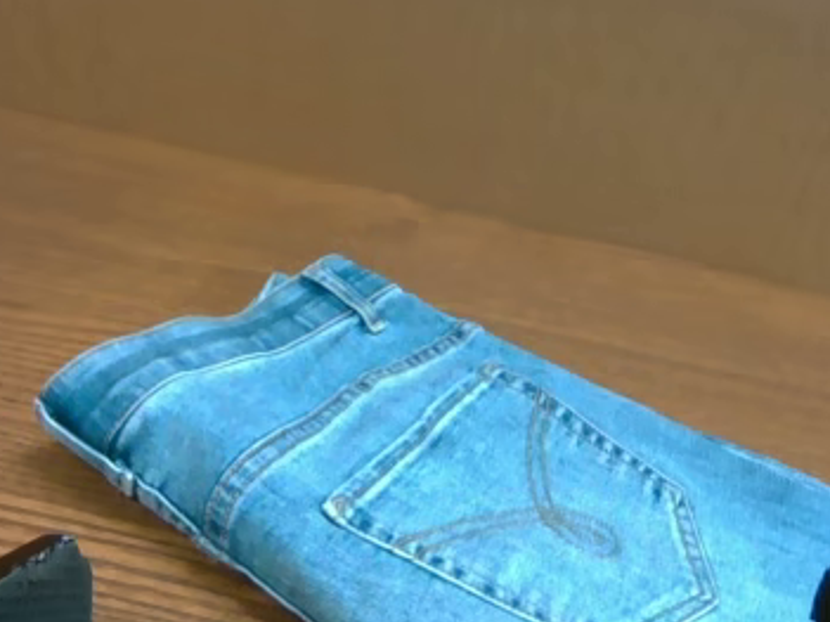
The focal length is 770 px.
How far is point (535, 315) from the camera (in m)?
0.488
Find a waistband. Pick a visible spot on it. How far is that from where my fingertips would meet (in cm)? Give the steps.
Where the fingertips would meet: pixel (453, 579), depth ≈ 9.5 cm
Waistband: pixel (112, 377), depth ≈ 29.9 cm
Forward = object depth − fingertip depth = 29.9 − 9.5 = 20.4 cm
Right of the fingertips ≈ -13.5 cm
Down from the fingertips ≈ -0.7 cm
Distance = √(forward² + right² + down²) = √(20.4² + (-13.5)² + (-0.7)²) = 24.5 cm
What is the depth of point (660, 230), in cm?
60.6
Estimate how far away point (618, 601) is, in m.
0.286
